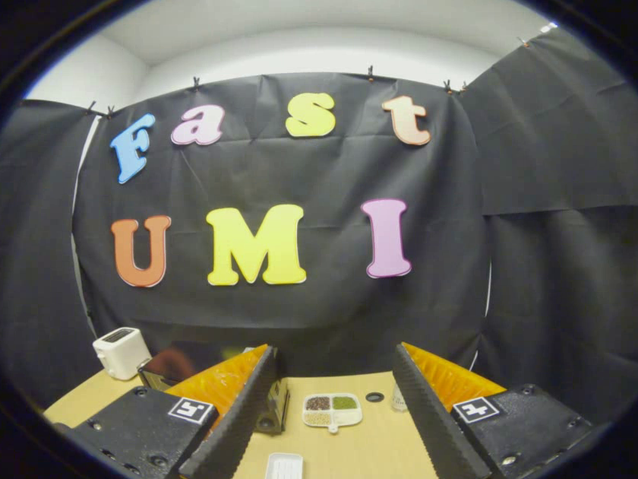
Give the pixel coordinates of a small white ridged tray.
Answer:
(283,474)

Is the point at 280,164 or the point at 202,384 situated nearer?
the point at 202,384

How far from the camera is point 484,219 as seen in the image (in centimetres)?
79.2

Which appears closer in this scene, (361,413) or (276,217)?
(361,413)

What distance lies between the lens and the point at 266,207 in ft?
2.71

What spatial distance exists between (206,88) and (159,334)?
1225mm

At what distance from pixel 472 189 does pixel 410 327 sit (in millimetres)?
651

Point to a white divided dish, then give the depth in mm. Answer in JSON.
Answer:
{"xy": [333, 411], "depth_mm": 487}

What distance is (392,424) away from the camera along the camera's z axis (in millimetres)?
417

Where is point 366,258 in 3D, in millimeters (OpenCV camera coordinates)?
(157, 70, 802)

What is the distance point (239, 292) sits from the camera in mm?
805

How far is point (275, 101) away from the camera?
32.40 inches

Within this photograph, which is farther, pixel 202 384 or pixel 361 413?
pixel 361 413

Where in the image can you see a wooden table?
(368, 463)

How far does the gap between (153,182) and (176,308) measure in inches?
22.65

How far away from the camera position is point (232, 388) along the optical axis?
0.09 meters

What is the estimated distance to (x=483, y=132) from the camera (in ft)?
2.39

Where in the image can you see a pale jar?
(399,398)

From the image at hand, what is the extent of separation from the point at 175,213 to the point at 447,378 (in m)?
0.97

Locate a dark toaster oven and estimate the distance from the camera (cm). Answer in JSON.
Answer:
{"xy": [172, 364], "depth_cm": 46.1}

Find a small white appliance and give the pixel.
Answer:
(120,351)

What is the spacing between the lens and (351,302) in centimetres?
79.4

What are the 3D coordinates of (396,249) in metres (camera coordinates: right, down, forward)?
(0.260, 0.035, 0.793)
